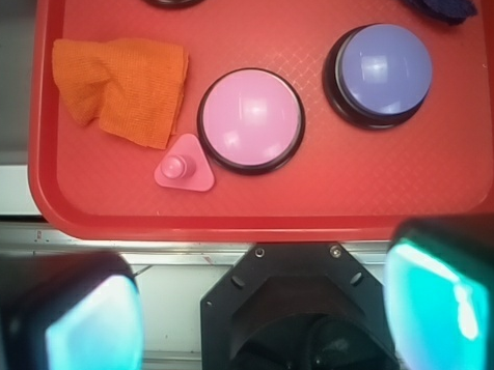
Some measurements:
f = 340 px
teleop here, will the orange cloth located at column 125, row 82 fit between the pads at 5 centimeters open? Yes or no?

no

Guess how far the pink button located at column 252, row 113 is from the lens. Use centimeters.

The pink button located at column 252, row 113 sits about 25.3 centimeters away.

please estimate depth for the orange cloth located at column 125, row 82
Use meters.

It's about 0.253 meters away.

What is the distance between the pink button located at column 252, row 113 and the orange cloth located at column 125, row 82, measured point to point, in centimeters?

Around 9.8 centimeters.

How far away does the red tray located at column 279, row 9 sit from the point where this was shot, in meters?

Estimated at 0.291 meters.

